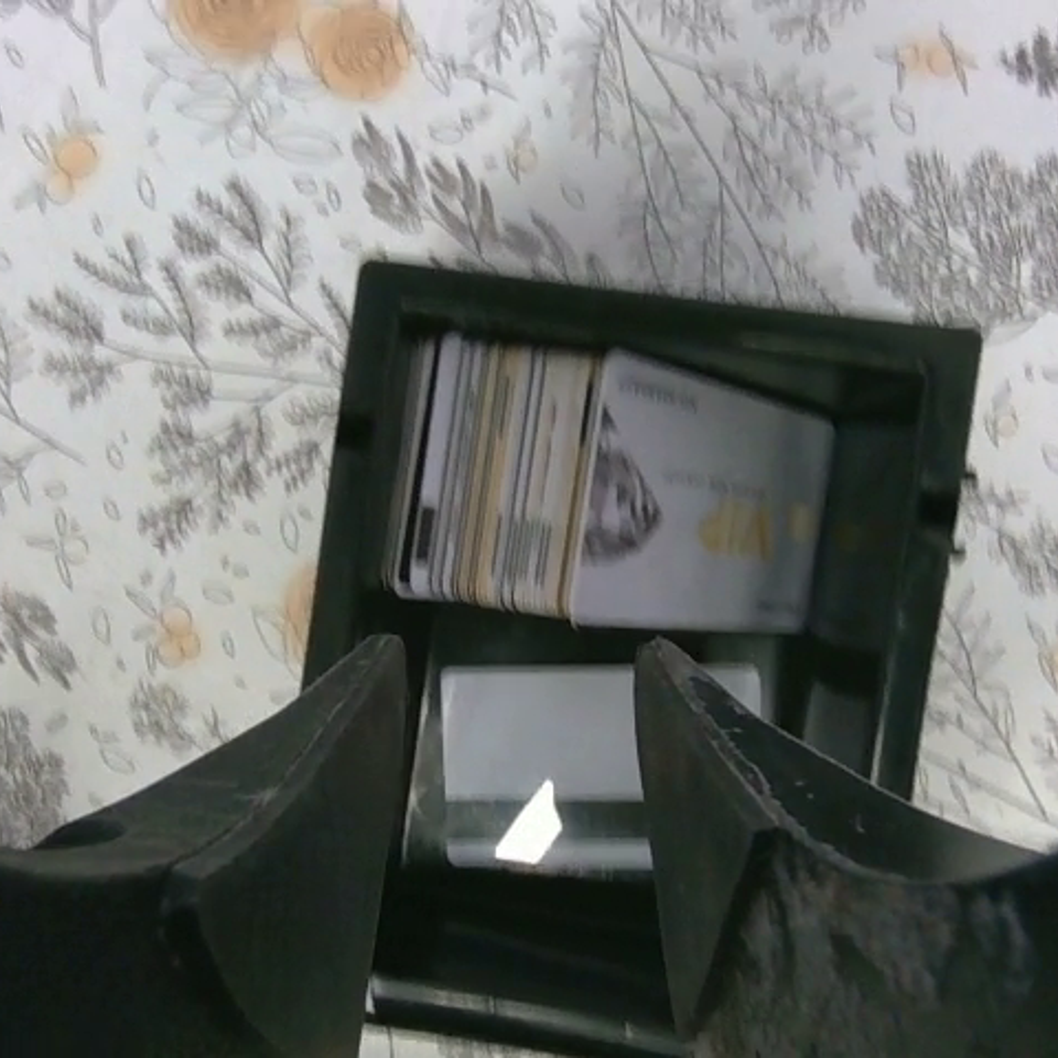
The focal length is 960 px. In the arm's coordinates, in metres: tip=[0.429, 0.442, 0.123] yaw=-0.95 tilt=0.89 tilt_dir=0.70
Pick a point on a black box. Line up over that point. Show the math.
Black box: at (516, 953)
Going straight down, the gripper lands at: (542, 631)
Offset right in the picture ≈ -0.009 m
Offset up in the picture ≈ -0.085 m
Picture right, in the arm's axes = (cos(yaw), sin(yaw)) = (cos(-0.95), sin(-0.95)) = (0.582, -0.813)
Picture up, in the arm's axes = (-sin(yaw), cos(yaw)) = (0.813, 0.582)
Move = offset right * picture right + offset up * picture up = -0.009 * (0.582, -0.813) + (-0.085) * (0.813, 0.582) = (-0.074, -0.042) m
New position = tip + move = (0.429, 0.442) + (-0.074, -0.042) = (0.355, 0.400) m
Distance to move = sqrt((-0.074)^2 + (-0.042)^2) = 0.085 m
Lined up before moving (within 0.02 m)? 0.085 >= 0.02, so no
